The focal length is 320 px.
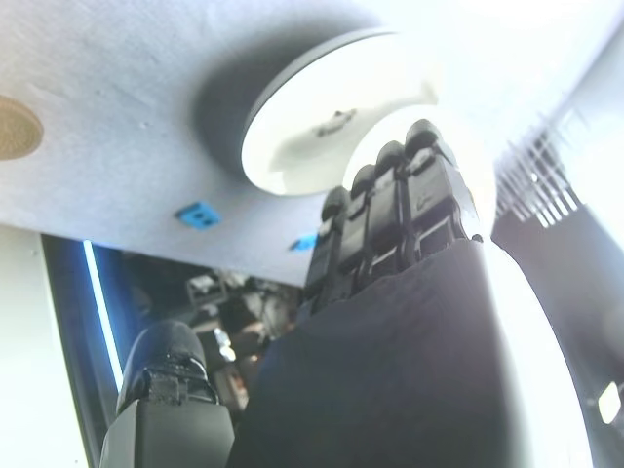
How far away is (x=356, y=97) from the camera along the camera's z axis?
0.931 ft

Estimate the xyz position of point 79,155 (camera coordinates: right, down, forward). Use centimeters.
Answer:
(-16.9, -6.2, 21.1)

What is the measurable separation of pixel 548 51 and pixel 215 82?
1.218 feet

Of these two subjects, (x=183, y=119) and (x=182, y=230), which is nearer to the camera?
(x=183, y=119)

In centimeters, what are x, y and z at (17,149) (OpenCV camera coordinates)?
(-18.3, -5.7, 18.0)

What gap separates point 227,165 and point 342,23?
0.149m

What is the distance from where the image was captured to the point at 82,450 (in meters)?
0.399

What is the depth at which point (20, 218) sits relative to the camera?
0.236 m

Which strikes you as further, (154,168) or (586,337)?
(586,337)

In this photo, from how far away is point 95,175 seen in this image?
23.3 cm

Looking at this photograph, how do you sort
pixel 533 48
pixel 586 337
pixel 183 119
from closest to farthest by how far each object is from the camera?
pixel 183 119
pixel 533 48
pixel 586 337

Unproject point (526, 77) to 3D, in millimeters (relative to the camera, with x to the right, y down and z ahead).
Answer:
(235, -210, 389)

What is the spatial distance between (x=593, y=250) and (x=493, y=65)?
49.2 centimetres

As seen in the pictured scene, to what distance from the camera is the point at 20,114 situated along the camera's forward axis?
16.6 cm

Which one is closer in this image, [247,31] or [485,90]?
[247,31]

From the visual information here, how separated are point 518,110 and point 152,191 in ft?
1.622

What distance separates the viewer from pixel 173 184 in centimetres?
28.3

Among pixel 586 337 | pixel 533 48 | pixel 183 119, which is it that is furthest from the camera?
pixel 586 337

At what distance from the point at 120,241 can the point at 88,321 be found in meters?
0.262

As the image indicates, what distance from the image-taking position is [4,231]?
1.484 feet

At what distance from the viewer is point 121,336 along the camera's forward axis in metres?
0.524

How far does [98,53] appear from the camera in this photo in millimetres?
161

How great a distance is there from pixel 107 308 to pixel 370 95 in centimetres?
53.1
